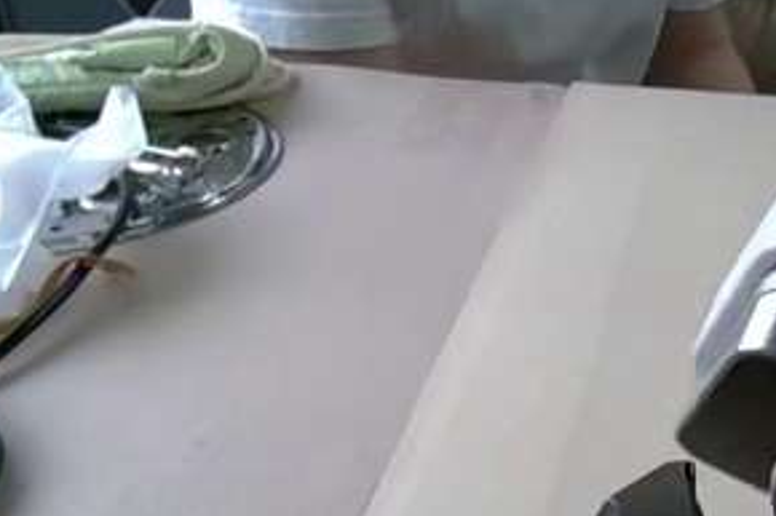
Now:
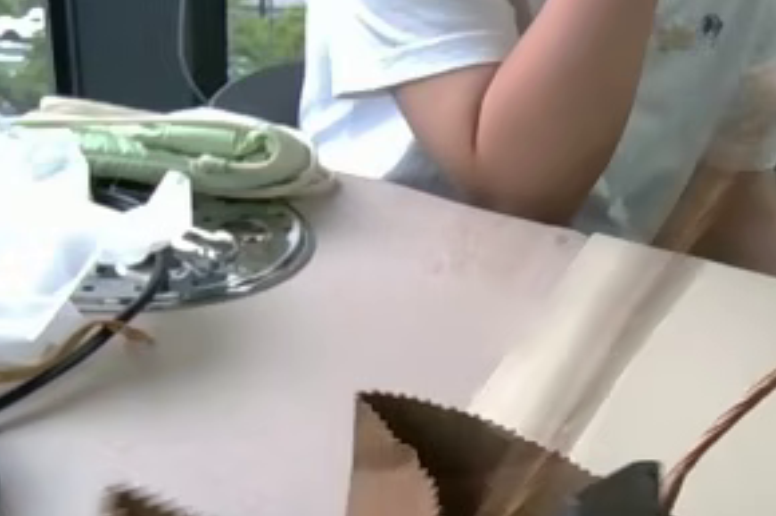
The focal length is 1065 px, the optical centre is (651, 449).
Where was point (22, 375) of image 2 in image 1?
[5, 328]
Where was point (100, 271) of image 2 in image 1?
[64, 208]
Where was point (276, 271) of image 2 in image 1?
[248, 178]
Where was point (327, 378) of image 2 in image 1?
[324, 281]
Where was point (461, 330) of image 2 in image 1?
[452, 206]
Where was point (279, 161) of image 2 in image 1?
[227, 62]
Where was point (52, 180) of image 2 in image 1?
out of view
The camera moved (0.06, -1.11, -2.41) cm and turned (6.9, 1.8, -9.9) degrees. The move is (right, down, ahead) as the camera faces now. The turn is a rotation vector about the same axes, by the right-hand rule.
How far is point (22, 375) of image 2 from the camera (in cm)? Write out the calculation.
Match in image 1: (5, 328)
Lens distortion: too large to triangulate
Estimated depth ~ 42.2 cm
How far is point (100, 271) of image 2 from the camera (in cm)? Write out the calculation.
Match in image 1: (64, 208)
Lens distortion: too large to triangulate
Estimated depth ~ 46.5 cm
